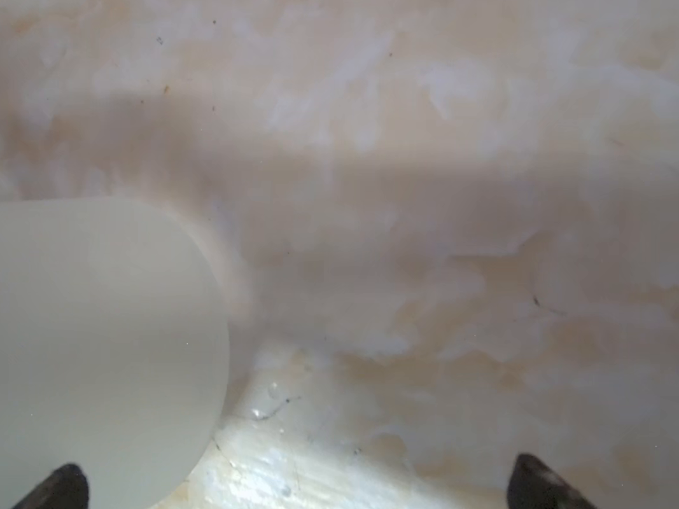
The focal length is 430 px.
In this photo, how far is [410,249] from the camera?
0.14 metres

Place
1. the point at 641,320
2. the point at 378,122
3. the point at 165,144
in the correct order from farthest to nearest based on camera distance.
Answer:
the point at 165,144
the point at 378,122
the point at 641,320

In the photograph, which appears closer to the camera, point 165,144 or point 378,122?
point 378,122

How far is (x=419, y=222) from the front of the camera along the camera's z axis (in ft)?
0.45

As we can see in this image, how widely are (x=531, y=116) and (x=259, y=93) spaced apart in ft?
0.30

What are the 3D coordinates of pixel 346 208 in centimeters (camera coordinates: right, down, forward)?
(0.1, -1.5, 14.3)

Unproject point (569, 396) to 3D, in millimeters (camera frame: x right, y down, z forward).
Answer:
(61, 36, 125)

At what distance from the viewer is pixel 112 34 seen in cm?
17.3

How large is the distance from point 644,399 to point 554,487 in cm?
5.2

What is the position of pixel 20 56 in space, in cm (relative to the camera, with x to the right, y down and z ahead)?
(-15.2, -8.9, 18.6)

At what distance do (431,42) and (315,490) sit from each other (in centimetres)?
14.0

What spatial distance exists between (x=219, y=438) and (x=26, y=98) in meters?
0.17

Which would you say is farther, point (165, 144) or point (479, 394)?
point (165, 144)

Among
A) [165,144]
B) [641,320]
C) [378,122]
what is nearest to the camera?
[641,320]

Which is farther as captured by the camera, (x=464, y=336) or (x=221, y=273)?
(x=221, y=273)

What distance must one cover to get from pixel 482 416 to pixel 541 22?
0.11 m

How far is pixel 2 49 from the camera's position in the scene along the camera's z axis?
7.47 inches

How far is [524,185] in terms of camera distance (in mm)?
131

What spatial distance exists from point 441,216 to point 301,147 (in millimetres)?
52

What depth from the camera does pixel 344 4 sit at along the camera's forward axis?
14.8 cm

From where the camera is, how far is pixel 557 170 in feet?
0.42

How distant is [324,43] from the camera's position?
14.9 centimetres

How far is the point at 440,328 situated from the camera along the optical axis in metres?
0.13
